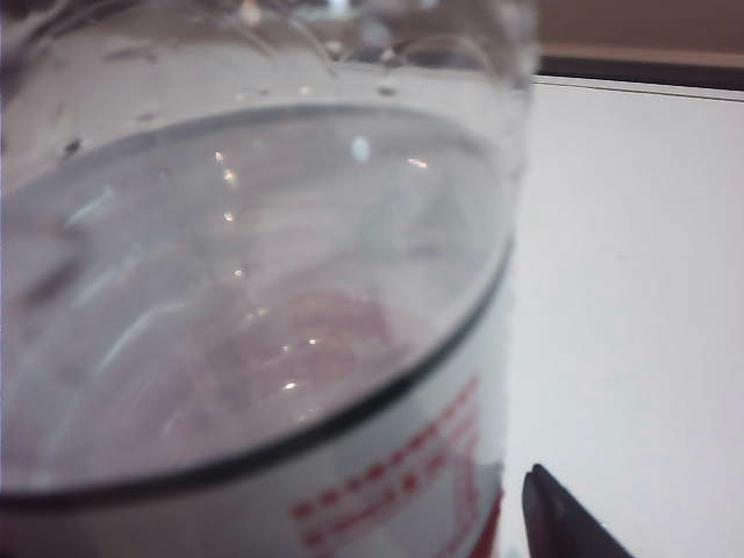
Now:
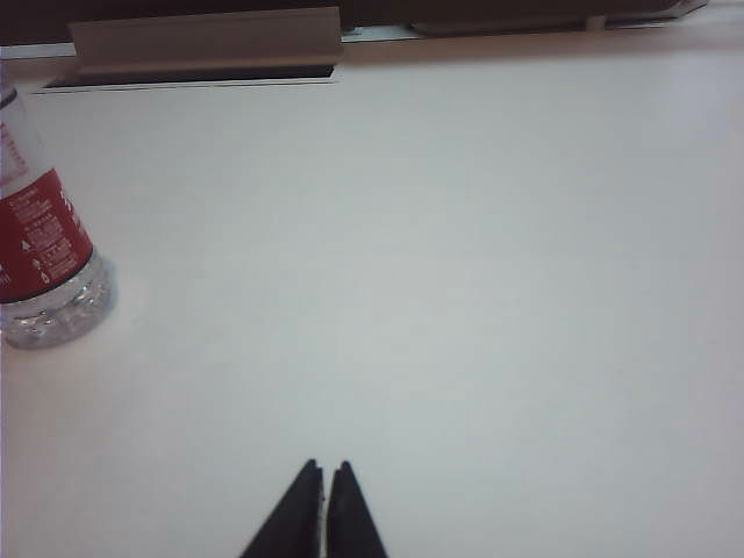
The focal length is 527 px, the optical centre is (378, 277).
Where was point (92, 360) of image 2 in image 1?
out of view
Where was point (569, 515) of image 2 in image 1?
out of view
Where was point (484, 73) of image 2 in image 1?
out of view
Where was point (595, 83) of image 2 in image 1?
out of view
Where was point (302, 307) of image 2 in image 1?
out of view
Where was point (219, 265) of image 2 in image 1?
out of view
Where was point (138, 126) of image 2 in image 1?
[477, 141]
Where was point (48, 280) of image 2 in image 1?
out of view
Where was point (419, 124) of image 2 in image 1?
out of view
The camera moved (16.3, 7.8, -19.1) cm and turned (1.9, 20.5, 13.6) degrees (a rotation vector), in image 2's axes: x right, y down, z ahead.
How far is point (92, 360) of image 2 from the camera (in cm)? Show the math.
In image 1: out of view, so can't triangulate
Estimated depth ≈ 28.4 cm
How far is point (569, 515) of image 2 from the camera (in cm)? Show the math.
In image 1: out of view, so can't triangulate
Estimated depth ≈ 20.0 cm
